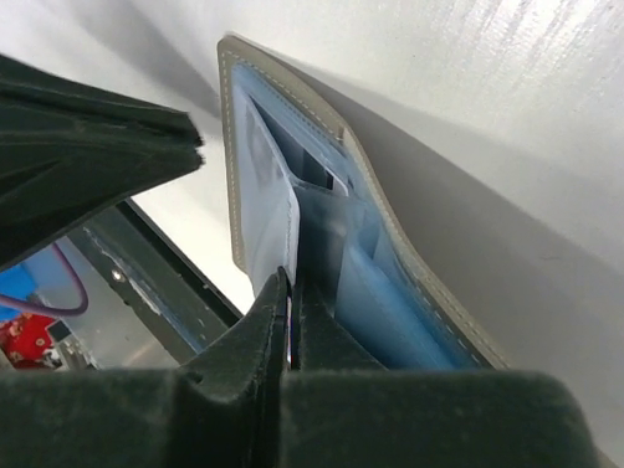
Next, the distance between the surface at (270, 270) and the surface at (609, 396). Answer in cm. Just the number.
9.7
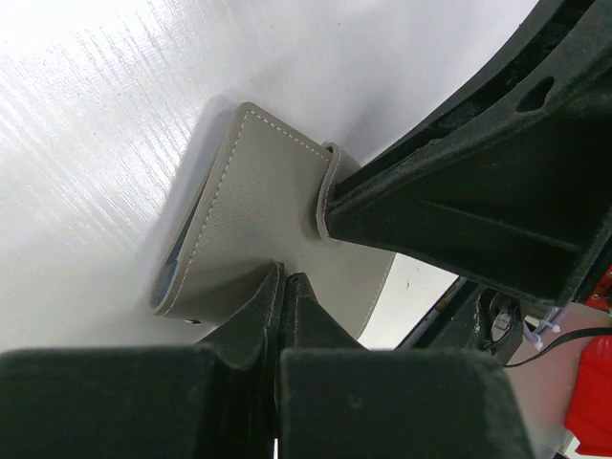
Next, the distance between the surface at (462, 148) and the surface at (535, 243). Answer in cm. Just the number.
4.1
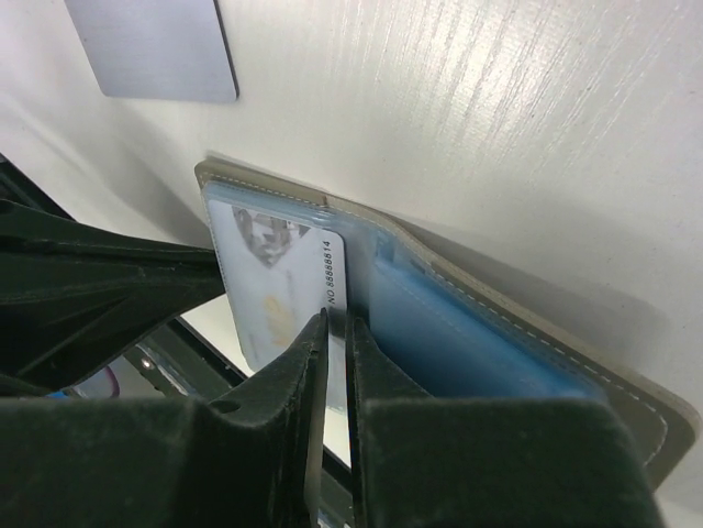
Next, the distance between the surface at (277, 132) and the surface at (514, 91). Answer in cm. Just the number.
7.1
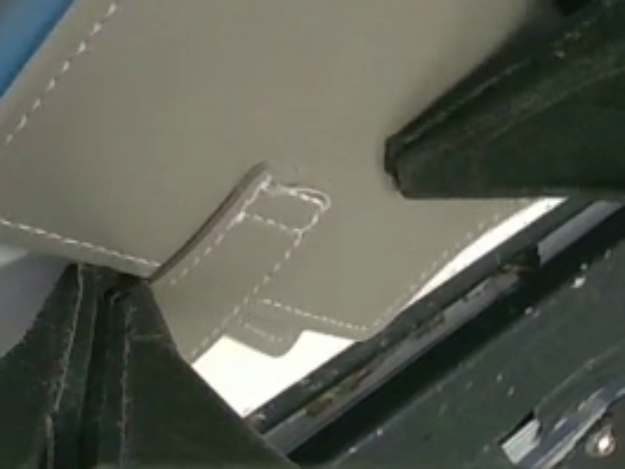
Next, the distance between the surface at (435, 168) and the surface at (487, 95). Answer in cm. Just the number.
1.4
